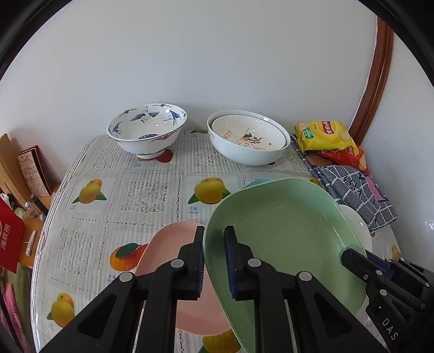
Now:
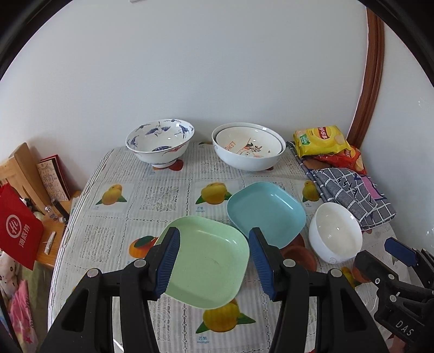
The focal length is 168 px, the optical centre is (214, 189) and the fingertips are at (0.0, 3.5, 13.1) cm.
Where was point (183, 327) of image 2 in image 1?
[180, 352]
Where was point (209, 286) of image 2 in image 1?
[209, 307]
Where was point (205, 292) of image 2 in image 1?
[205, 315]
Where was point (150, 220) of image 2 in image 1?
[134, 224]
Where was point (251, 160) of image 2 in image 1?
[252, 153]
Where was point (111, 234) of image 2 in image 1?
[88, 240]
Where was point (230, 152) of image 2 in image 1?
[228, 142]
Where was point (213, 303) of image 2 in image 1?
[215, 328]
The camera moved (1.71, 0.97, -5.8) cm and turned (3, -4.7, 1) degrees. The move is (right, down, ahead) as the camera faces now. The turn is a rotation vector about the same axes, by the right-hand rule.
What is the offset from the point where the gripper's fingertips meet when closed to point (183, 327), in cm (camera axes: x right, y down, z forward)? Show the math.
In image 1: (180, 352)
Lens distortion: too large to triangulate
Estimated depth ~ 17.8 cm
Right of the camera ~ -4.5 cm
Down from the camera ~ 20.1 cm
Offset = (right, down, depth) - fingertips = (-4.5, 20.1, 17.8) - (0.0, 3.5, 13.1) = (-4.5, 16.6, 4.7) cm
Between the fingers? no
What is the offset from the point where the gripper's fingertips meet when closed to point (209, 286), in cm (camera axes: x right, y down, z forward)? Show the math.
In image 1: (209, 307)
Lens distortion: too large to triangulate
Estimated depth ~ 22.3 cm
Right of the camera ~ -0.7 cm
Down from the camera ~ 14.8 cm
Offset = (right, down, depth) - fingertips = (-0.7, 14.8, 22.3) - (0.0, 3.5, 13.1) = (-0.7, 11.3, 9.2) cm
Between the fingers? no
